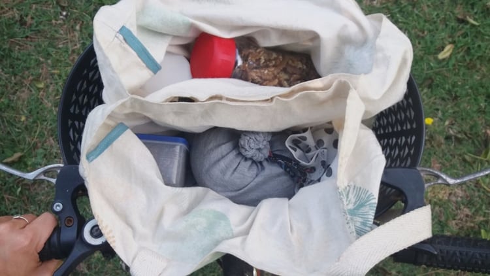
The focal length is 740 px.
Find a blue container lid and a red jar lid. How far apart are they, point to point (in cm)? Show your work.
Blue container lid: at (163, 138), depth ≈ 79.5 cm
Red jar lid: at (212, 57), depth ≈ 80.4 cm
Offset across the image ≈ 10.3 cm
Depth offset = 80.4 - 79.5 = 0.9 cm
Distance = √(offset across the image² + depth offset²) = √(10.3² + 0.9²) = 10.3 cm
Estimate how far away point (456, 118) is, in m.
1.045
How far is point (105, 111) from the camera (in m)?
0.693
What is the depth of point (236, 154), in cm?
81.8
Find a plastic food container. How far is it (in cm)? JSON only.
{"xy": [169, 157], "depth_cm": 79.4}
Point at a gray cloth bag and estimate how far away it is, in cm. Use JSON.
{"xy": [239, 168], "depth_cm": 81.5}
